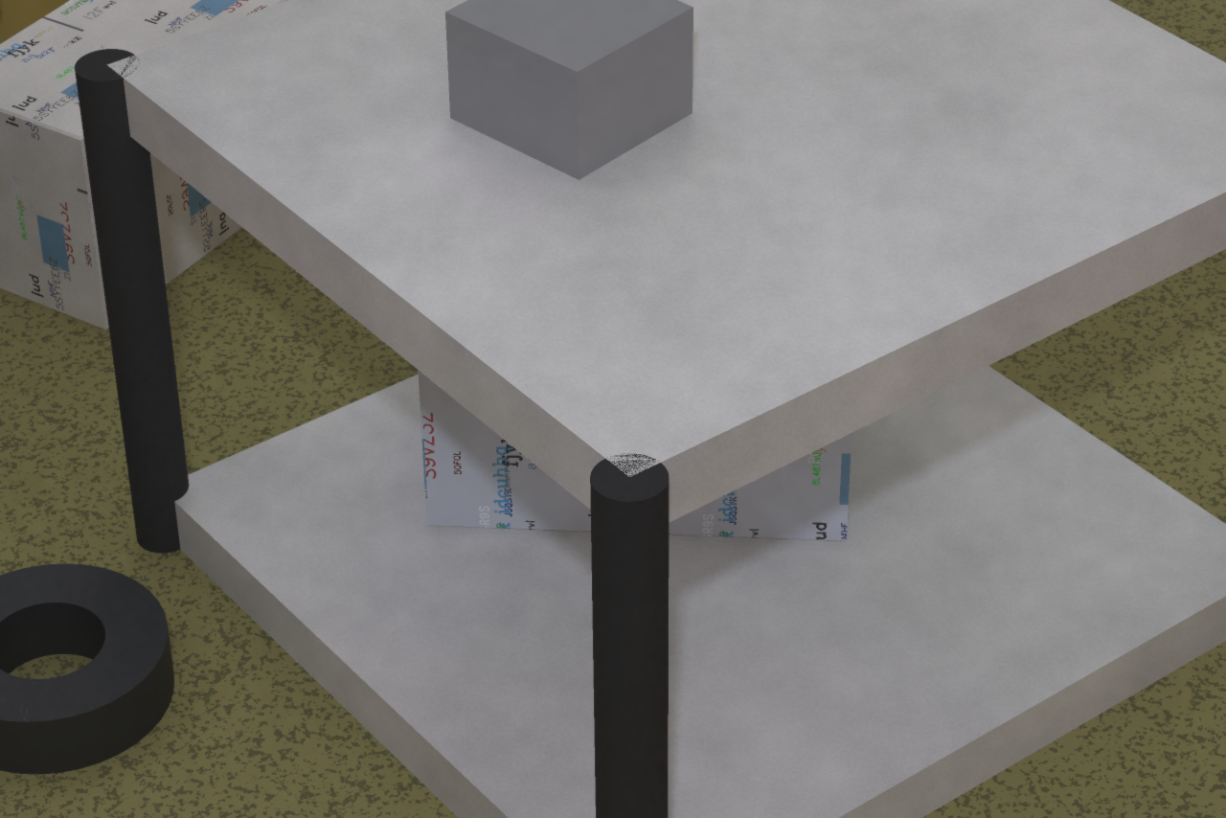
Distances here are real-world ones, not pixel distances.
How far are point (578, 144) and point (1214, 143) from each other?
0.528ft

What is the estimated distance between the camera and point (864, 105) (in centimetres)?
77.2

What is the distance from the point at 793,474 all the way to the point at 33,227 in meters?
0.279

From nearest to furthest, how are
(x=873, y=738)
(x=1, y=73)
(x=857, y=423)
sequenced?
(x=857, y=423)
(x=873, y=738)
(x=1, y=73)

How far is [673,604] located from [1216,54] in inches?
15.47

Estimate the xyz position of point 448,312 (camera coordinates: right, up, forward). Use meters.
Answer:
(-0.038, 0.022, 0.698)

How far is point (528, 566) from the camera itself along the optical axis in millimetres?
845

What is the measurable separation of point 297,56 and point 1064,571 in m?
0.256

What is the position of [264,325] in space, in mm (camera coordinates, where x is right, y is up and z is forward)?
(-113, 27, 973)

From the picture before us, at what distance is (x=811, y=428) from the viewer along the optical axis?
2.228 feet

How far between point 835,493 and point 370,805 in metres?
0.158

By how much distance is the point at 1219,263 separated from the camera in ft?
3.272

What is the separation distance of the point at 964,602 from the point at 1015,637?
19 millimetres

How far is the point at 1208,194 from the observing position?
0.736m

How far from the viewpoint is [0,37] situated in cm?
112.0

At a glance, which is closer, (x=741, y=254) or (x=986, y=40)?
(x=741, y=254)

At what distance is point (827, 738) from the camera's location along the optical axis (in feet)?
2.584

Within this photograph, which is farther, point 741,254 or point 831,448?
point 831,448

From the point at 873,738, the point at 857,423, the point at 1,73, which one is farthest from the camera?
the point at 1,73

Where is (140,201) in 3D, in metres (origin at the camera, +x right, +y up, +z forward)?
(-0.128, 0.056, 0.810)

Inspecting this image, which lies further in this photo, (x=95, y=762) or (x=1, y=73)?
(x=1, y=73)

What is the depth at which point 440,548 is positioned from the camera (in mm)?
852

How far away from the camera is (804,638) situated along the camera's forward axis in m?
0.820
